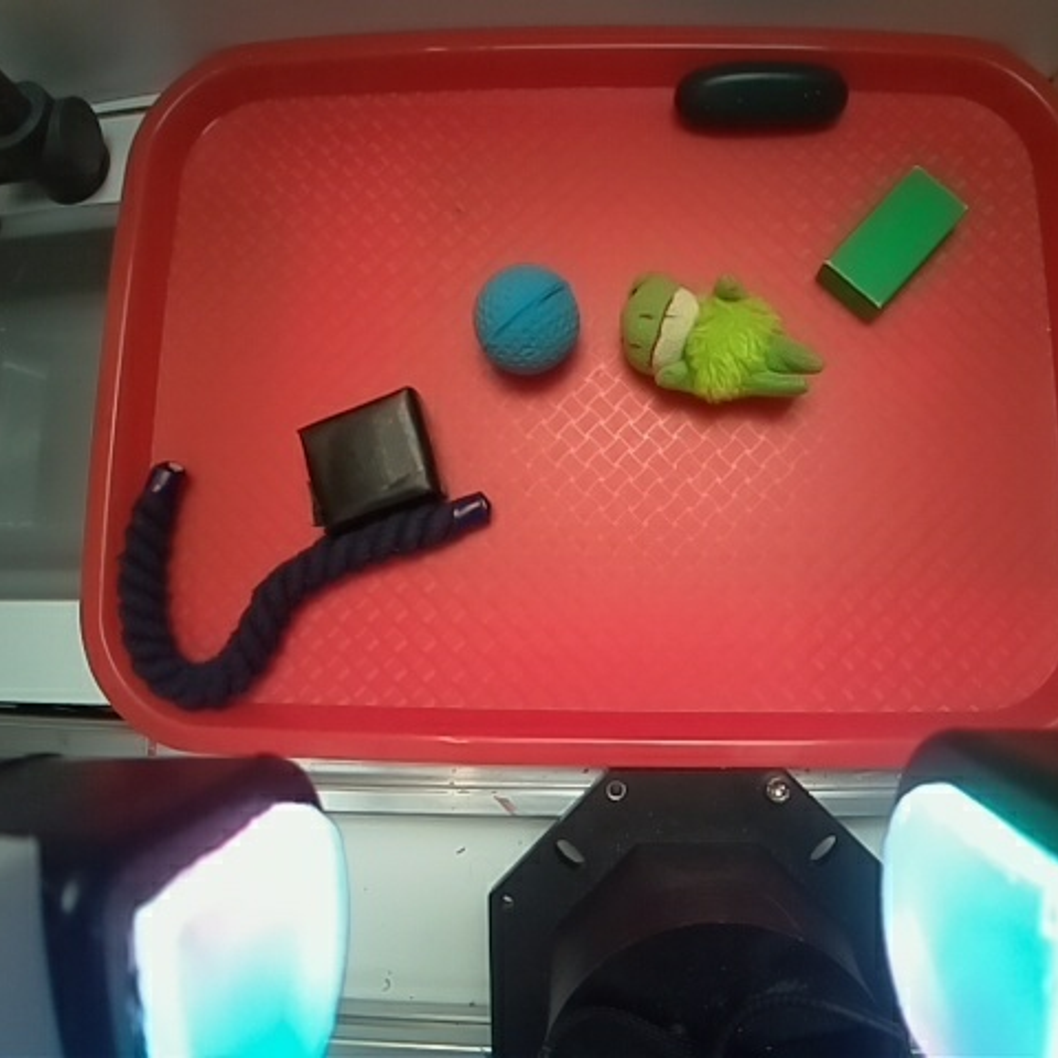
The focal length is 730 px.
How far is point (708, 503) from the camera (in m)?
0.30
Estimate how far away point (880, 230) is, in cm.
29.8
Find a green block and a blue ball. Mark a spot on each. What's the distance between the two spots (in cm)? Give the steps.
Green block: pixel (893, 236), depth ≈ 29.8 cm
Blue ball: pixel (527, 318), depth ≈ 27.9 cm
Difference in the image plane ≈ 15.7 cm
Depth difference = 29.8 - 27.9 = 1.9 cm
Distance = sqrt(difference in the image plane^2 + depth difference^2) = sqrt(15.7^2 + 1.9^2) = 15.8 cm
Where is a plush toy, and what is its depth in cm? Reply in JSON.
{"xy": [710, 340], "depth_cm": 27.9}
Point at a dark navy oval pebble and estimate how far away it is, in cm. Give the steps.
Location: (761, 95)
Edges: (675, 96), (845, 96)
Size in pixels = 845 - 675 = 170 px
Physical size ≈ 7.3 cm
Depth = focal length * physical size / size in pixels = 730 * 7.3 / 170 = 31.3 cm
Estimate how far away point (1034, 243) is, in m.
0.31
